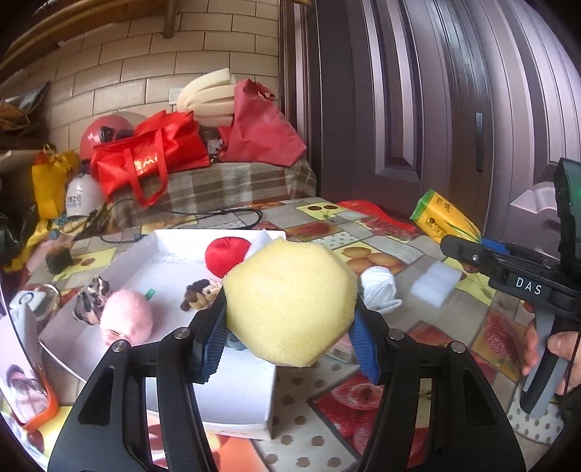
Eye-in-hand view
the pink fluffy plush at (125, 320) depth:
15.9 cm
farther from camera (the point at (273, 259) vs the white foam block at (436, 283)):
the white foam block at (436, 283)
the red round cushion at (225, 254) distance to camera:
28.2 cm
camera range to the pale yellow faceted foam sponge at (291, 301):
9.3 cm
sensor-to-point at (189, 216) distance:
58.0 cm
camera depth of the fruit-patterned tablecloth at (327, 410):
13.1 cm
